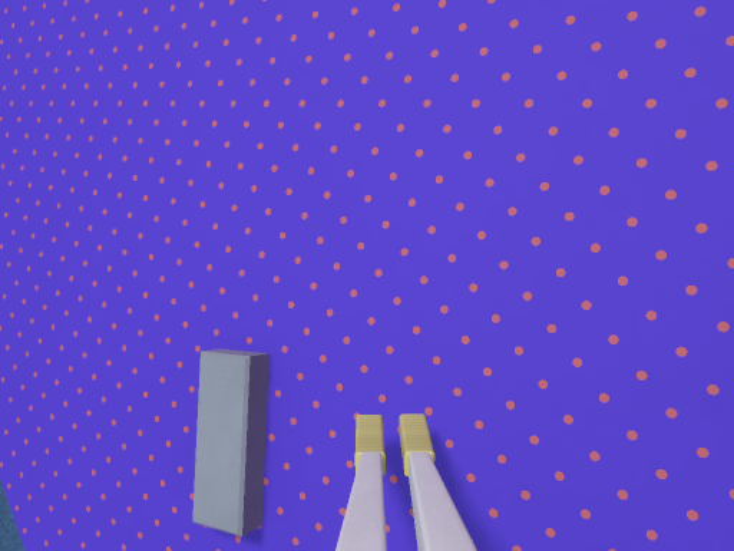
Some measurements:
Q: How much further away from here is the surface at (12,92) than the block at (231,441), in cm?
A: 9.6 centimeters.
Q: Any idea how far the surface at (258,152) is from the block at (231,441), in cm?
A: 11.5 centimeters.
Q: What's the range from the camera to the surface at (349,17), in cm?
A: 20.4 centimeters.
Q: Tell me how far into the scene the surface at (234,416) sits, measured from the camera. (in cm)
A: 20.0 centimeters.
